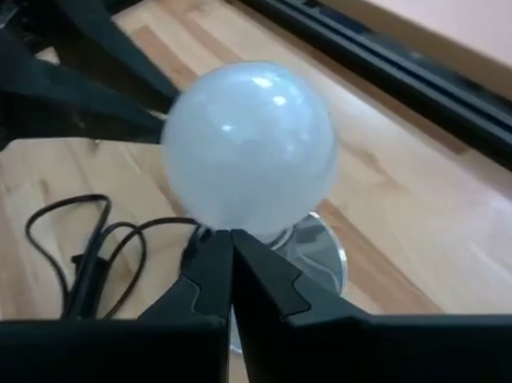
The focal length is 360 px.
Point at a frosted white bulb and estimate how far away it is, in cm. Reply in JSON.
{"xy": [249, 141], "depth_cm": 10.9}
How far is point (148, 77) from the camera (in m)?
0.135
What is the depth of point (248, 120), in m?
0.110
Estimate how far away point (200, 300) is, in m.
0.064
